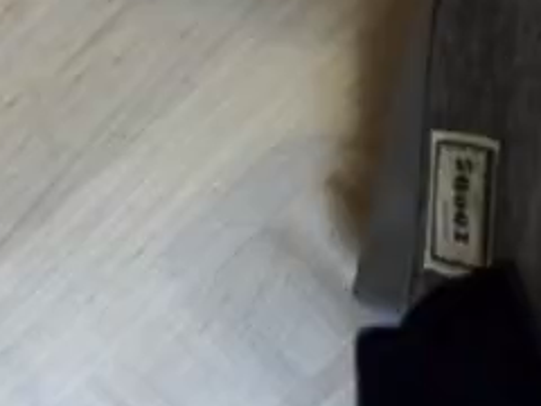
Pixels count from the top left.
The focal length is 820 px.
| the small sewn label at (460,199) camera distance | 22.1 cm |
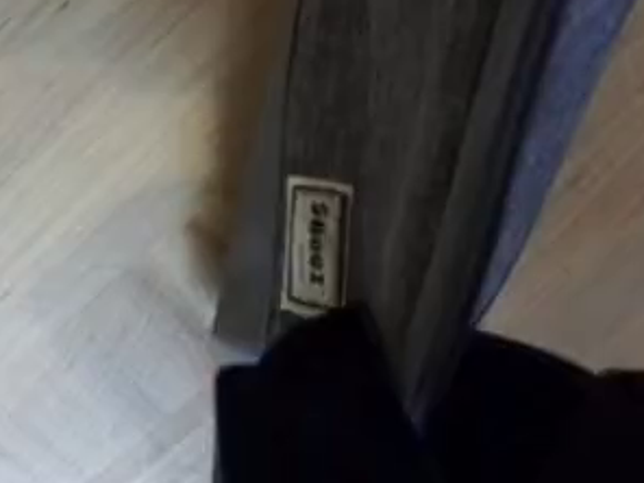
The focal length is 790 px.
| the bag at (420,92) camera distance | 18.4 cm |
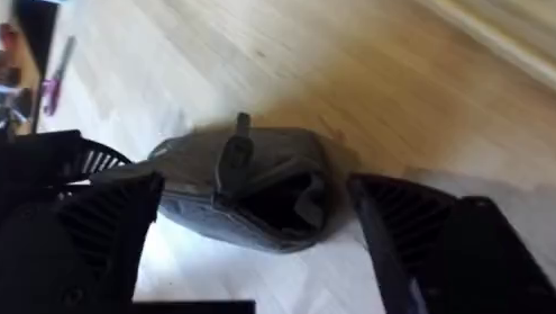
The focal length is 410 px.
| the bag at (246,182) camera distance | 22.7 cm |
